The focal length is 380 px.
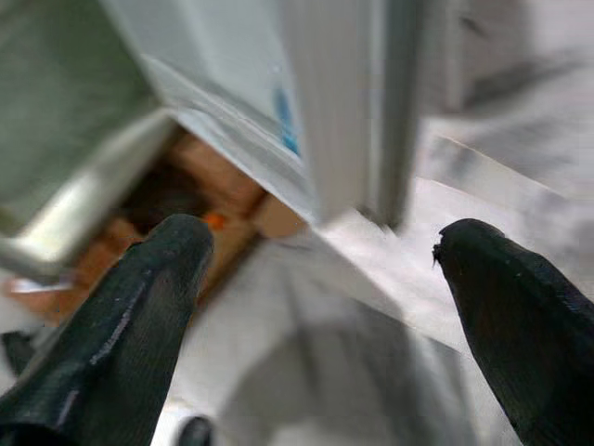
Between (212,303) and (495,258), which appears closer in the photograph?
(495,258)

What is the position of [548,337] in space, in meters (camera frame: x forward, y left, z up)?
(0.063, -0.043, -0.020)

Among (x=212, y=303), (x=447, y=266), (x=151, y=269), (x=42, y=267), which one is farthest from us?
(x=212, y=303)

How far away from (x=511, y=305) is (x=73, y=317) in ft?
0.26

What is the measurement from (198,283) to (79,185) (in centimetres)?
62.1

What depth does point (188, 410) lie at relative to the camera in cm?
72.7

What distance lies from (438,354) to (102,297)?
2.513 ft

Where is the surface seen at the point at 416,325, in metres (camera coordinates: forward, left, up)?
(0.745, -0.238, -0.215)

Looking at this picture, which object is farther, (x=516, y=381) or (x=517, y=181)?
(x=517, y=181)

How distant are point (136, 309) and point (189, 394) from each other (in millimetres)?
782

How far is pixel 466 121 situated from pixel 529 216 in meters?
0.28

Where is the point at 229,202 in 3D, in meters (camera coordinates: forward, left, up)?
(0.895, 0.162, 0.039)

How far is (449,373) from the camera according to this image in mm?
703

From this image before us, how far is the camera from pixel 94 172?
0.62 metres

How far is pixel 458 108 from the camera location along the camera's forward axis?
0.97m

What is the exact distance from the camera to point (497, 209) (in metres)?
0.83

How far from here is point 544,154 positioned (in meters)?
0.88

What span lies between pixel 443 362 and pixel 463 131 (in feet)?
1.83

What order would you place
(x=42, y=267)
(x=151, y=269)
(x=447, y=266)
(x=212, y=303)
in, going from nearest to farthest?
(x=151, y=269) < (x=447, y=266) < (x=42, y=267) < (x=212, y=303)

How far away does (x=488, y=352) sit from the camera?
3.17 inches

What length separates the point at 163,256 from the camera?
0.247 feet

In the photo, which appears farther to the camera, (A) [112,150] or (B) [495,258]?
(A) [112,150]

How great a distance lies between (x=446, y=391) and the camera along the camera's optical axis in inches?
27.21
